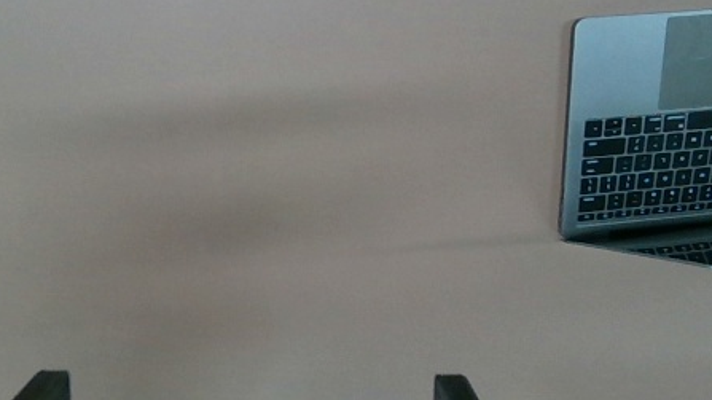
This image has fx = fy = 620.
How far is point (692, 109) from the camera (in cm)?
56.3
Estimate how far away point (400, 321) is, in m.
0.599
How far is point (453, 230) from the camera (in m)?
0.578
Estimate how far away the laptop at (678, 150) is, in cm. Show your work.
Real span ≈ 22.1 cm
Edge pixels: (678, 11), (678, 258)
Apparent span = 258 - 11 = 247 px
Depth = focal length × real span / apparent span = 620 × 22.1 / 247 = 55.5 cm
